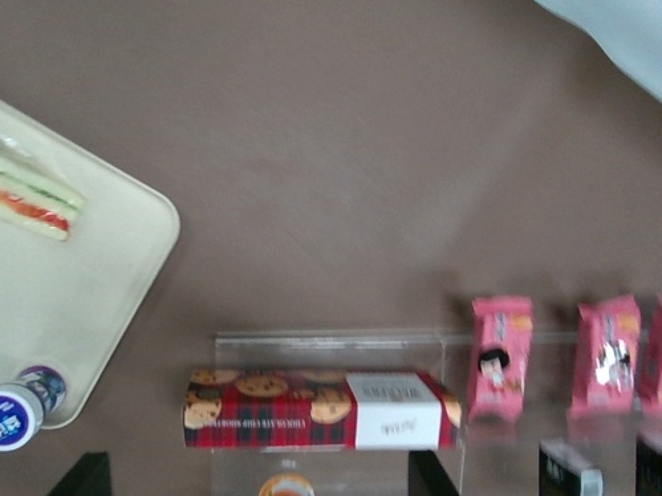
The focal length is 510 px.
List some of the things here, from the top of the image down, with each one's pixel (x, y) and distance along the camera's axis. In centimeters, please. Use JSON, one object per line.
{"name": "pink snack packet", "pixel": [503, 325], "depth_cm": 48.3}
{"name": "pink snack packet", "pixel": [605, 362], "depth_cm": 49.7}
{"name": "red plaid cookie box", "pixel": [222, 409], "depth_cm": 42.1}

